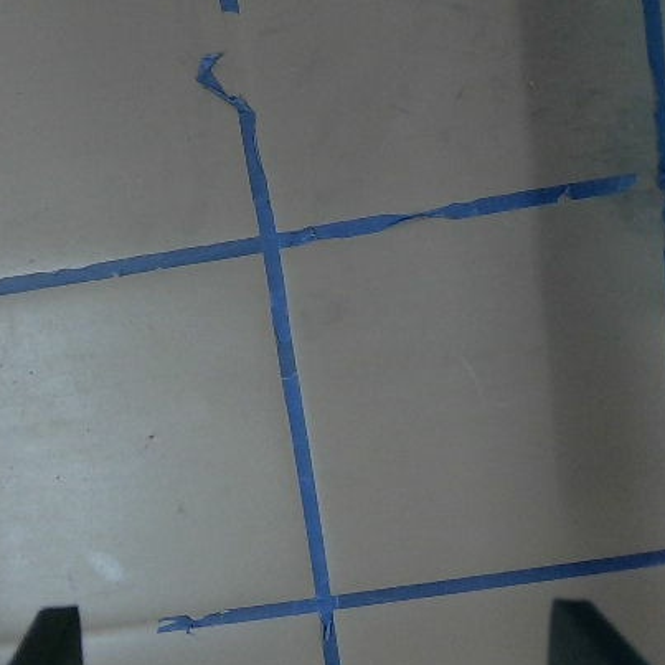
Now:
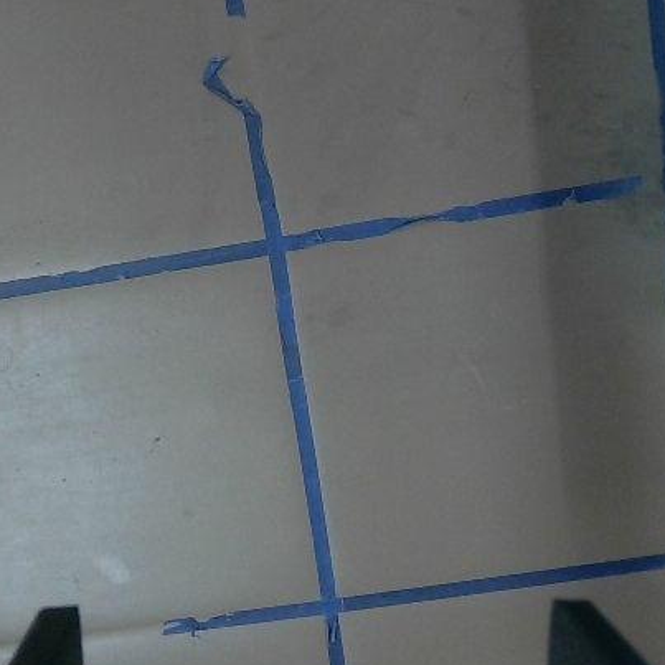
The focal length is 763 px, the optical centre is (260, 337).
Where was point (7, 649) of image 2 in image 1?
[2, 647]
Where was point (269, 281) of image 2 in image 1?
[263, 278]
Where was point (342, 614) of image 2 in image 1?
[337, 612]
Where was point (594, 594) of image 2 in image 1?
[592, 593]
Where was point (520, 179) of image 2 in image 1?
[515, 175]
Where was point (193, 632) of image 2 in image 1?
[188, 630]
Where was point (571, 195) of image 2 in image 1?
[566, 192]
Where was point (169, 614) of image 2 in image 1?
[163, 612]
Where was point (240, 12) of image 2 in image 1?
[233, 8]
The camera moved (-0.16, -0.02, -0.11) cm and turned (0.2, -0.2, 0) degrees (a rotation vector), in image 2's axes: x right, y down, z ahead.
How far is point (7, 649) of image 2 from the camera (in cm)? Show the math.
In image 1: (2, 647)
Lens distortion: small
With the camera's turn undone = (2, 647) rotated by (-0.2, 0.2, 0) degrees = (5, 650)
Disparity in x = 5 - 7 = -2 px, too small to triangulate
Estimated depth ≈ 52.1 cm
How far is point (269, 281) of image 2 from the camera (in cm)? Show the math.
In image 1: (263, 278)
Lens distortion: small
With the camera's turn undone = (263, 278) rotated by (-0.2, 0.2, 0) degrees = (266, 281)
Disparity in x = 266 - 269 = -3 px, too small to triangulate
Estimated depth ≈ 47.1 cm
